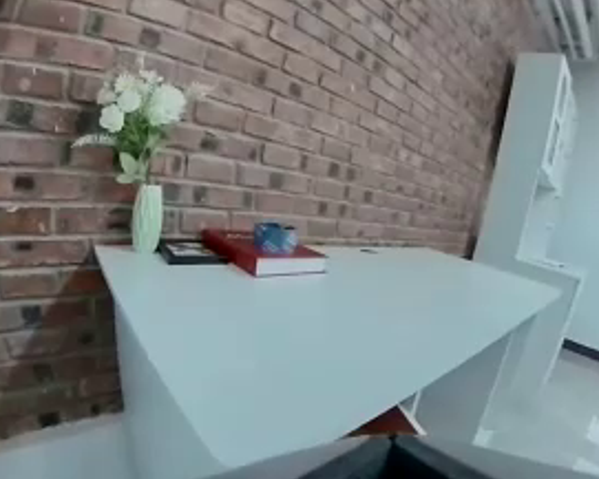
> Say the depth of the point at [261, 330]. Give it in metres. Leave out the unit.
0.388
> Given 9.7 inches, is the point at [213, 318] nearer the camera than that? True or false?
false
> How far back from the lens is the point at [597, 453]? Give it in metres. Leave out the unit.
0.919
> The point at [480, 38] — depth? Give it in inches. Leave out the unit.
51.6
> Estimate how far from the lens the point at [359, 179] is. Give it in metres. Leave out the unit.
1.049
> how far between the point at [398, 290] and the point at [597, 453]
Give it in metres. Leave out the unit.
1.442
